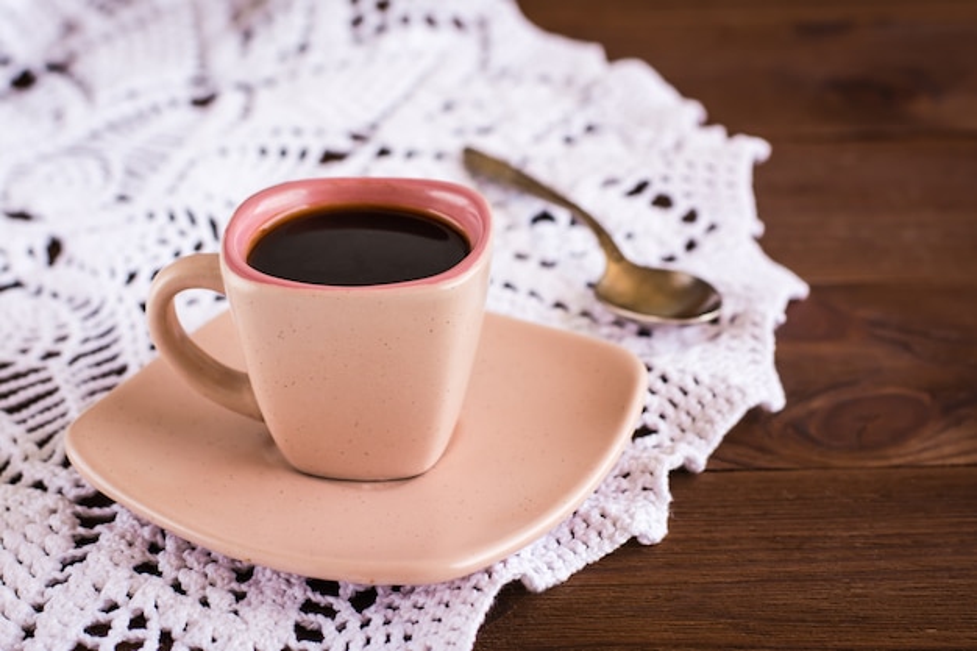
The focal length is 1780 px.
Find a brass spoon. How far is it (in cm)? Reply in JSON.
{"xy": [620, 272], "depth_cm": 52.0}
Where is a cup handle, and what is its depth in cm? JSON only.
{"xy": [184, 345], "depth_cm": 44.1}
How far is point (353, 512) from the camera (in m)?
0.42
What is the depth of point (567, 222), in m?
0.56
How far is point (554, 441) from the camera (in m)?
0.44
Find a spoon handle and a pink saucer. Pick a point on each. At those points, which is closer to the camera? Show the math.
Spoon handle: at (539, 191), depth ≈ 56.0 cm
Pink saucer: at (375, 525), depth ≈ 41.2 cm
Comparison: 41.2 < 56.0
Closer: pink saucer
